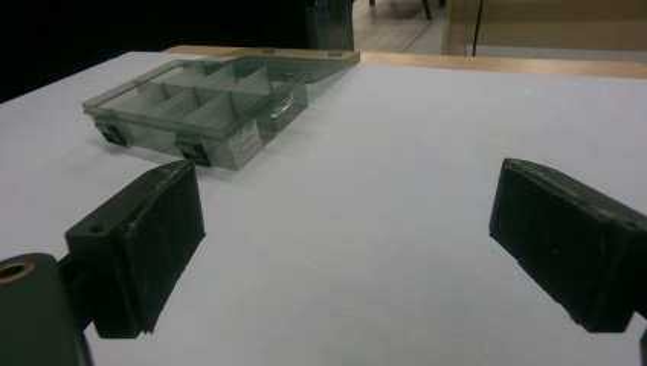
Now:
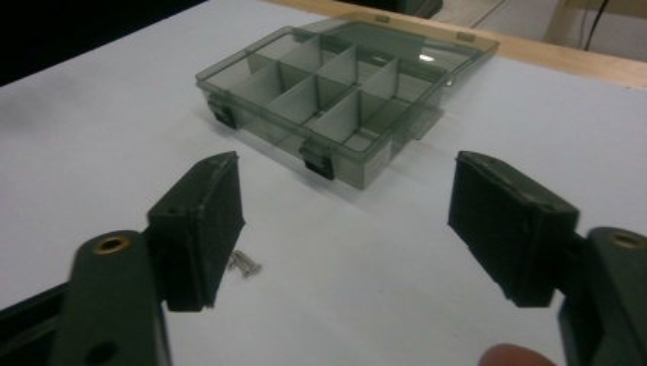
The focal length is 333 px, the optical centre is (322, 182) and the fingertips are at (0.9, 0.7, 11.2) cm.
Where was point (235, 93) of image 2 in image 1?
[117, 110]
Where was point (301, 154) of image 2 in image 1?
[178, 149]
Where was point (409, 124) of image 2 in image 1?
[269, 109]
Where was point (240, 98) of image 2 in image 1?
[122, 113]
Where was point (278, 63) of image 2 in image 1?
[162, 85]
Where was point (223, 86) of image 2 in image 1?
[108, 107]
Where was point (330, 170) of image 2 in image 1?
[205, 157]
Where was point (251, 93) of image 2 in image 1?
[133, 109]
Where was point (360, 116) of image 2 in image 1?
[236, 114]
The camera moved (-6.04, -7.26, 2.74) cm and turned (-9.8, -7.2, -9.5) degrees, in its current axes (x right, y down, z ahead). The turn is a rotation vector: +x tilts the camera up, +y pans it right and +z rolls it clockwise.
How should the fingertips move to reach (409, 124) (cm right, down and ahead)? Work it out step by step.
Same point in image 1: (269, 109)
Lens distortion: small
Corrected for the turn = (269, 109) rotated by (9.8, 7.2, 9.5) degrees = (328, 43)
Disparity in x = 328 − 409 = -81 px
Pixels from centre = 328 − 322 = 6 px
Depth = (focal length × move right − pixels from centre × move ahead) ÷ disparity = (333 × (-6.04) − 6 × 2.74) ÷ (-81) = (-2011.32 − 16.44) ÷ (-81) = -2027.76 ÷ (-81) = 25.0 cm
Right of the camera = (x − centre x) × depth ÷ focal length = (409 − 322) × 25.0 ÷ 333 = 6.5 cm
Down from the camera = (y − centre y) × depth ÷ focal length = (124 − 182) × 25.0 ÷ 333 = -4.4 cm
From the fingertips = (right, down, depth) − fingertips = (6.5, -4.4, 25.0) − (0.9, 0.7, 11.2) = (5.6, -5.1, 13.8) cm
Would the fingertips close on that exact spot? no
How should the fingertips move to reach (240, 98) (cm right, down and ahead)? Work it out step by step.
Same point in image 1: (122, 113)
Lens distortion: small
Corrected for the turn = (122, 113) rotated by (9.8, 7.2, 9.5) degrees = (184, 28)
Disparity in y = 28 − 98 = -70 px
Pixels from centre = 28 − 182 = -154 px
Depth = (focal length × move down − pixels from centre × move ahead) ÷ disparity = (333 × (-7.26) − (-154) × 2.74) ÷ (-70) = (-2417.58 − (-421.96)) ÷ (-70) = -1995.62 ÷ (-70) = 28.5 cm
Right of the camera = (x − centre x) × depth ÷ focal length = (240 − 322) × 28.5 ÷ 333 = -7.0 cm
Down from the camera = (y − centre y) × depth ÷ focal length = (98 − 182) × 28.5 ÷ 333 = -7.2 cm
From the fingertips = (right, down, depth) − fingertips = (-7.0, -7.2, 28.5) − (0.9, 0.7, 11.2) = (-7.9, -7.9, 17.3) cm
Would the fingertips close on that exact spot? no
